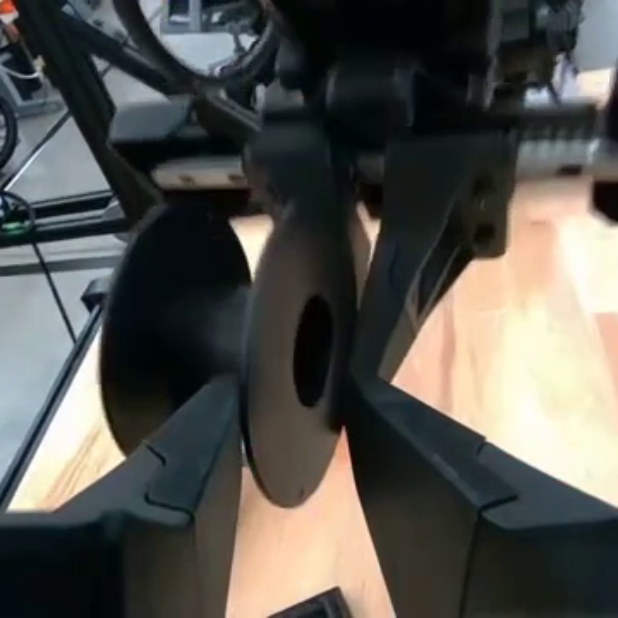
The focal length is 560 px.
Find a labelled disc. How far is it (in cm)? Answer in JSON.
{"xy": [301, 316], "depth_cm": 12.3}
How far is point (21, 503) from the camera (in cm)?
40.7
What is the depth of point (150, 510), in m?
0.057
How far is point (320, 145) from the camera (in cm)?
15.3
